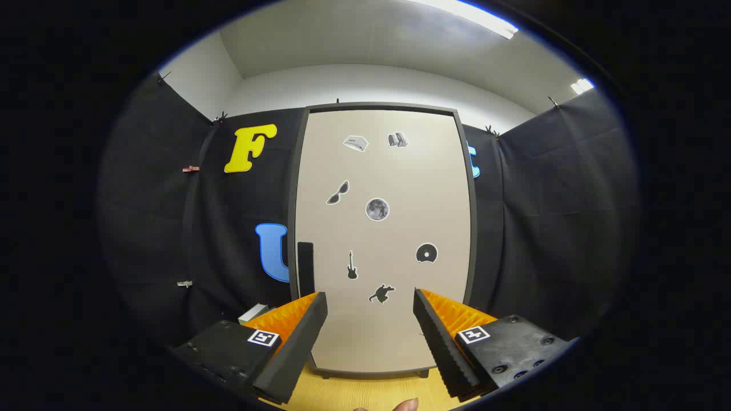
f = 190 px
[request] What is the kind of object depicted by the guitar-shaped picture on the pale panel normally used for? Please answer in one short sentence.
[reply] A guitar is normally used for playing music.
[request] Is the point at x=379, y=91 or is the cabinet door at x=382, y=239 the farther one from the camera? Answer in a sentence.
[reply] In this photo, of the point at x=379, y=91 and the cabinet door at x=382, y=239, the more distant one is the point at x=379, y=91.
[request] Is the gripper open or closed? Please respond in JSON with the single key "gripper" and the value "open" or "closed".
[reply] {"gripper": "open"}
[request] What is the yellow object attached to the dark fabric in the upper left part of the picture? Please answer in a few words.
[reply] A yellow letter F
